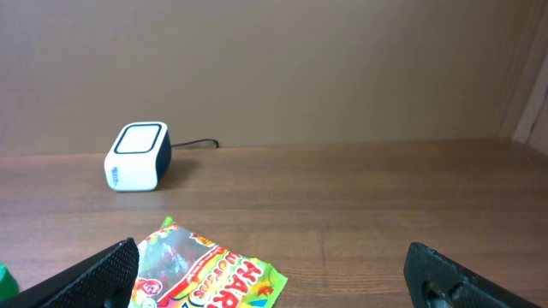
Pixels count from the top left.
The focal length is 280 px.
Query: Which is in closer range of the fingertips, the scanner or the candy bag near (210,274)?
Result: the candy bag
